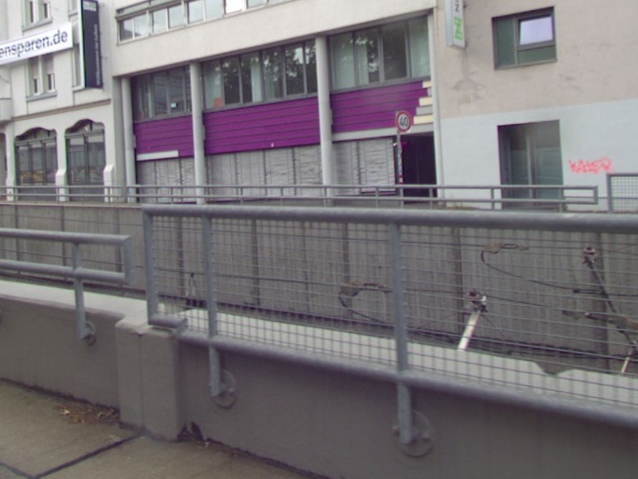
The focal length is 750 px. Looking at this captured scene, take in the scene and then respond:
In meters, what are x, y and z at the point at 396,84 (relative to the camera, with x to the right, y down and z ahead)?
(2.65, -5.18, 25.82)

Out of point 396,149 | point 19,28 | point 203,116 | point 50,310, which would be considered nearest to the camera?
point 50,310

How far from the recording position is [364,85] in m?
26.8

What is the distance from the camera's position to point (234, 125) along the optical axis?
2987 centimetres

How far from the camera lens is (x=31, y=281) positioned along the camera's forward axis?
59.7 ft

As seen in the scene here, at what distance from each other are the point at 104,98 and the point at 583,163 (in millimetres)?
20940

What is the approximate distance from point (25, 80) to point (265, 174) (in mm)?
15761

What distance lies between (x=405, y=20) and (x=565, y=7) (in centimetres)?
538

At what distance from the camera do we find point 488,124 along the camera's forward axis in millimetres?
23214

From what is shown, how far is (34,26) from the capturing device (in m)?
36.2

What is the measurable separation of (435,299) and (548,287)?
1.73 meters

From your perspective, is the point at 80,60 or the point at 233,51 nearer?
the point at 233,51

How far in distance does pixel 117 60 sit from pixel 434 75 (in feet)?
50.4

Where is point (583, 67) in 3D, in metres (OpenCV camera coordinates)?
(7.38, -4.73, 21.69)

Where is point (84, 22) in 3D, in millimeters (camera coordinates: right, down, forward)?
(-10558, -9467, 32166)

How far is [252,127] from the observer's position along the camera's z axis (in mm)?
29350

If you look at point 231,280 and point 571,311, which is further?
point 231,280

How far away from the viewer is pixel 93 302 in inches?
655

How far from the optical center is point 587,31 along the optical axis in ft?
70.7

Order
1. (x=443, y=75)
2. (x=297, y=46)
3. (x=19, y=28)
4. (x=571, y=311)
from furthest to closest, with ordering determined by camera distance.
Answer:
(x=19, y=28) > (x=297, y=46) > (x=443, y=75) > (x=571, y=311)

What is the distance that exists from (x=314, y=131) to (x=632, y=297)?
18.5 meters

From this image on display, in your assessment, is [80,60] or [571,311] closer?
[571,311]

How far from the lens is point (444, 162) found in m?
24.2
